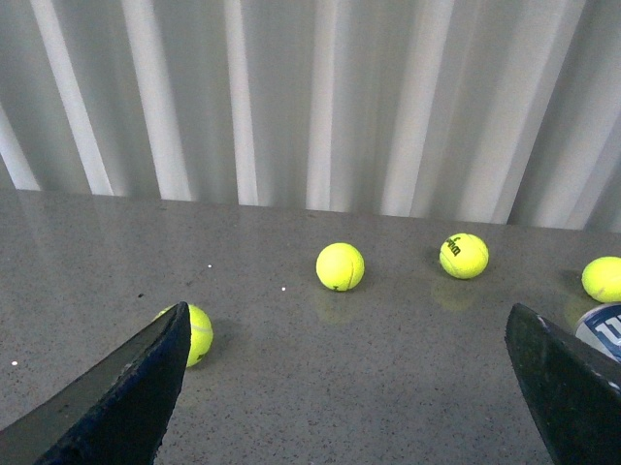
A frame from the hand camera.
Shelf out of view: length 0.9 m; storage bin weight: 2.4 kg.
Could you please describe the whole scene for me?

Several yellow-green tennis balls are spread over a dark, speckled surface, with a blue and white round object partly visible at the right edge. A pale grey, pleated curtain-like backdrop hangs behind them. Two dark gripper fingers reach in from the lower corners.

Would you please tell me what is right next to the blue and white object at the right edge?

A yellow-green tennis ball is right next to the blue and white object.

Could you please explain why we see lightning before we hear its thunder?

Light travels much faster than sound, so the flash reaches us first.

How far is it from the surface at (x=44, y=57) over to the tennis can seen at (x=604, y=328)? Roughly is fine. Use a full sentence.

The 3D distance between the surface at (x=44, y=57) and the tennis can seen at (x=604, y=328) comes to 89 cm.

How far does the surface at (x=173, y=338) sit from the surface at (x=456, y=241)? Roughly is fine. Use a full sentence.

The vector from the surface at (x=456, y=241) to the surface at (x=173, y=338) has a length of 54 cm.

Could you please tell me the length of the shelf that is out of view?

0.9 m

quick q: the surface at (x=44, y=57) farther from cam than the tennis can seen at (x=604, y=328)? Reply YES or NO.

YES

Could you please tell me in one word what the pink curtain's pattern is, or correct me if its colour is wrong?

Grey

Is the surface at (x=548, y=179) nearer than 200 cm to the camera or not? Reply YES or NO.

YES

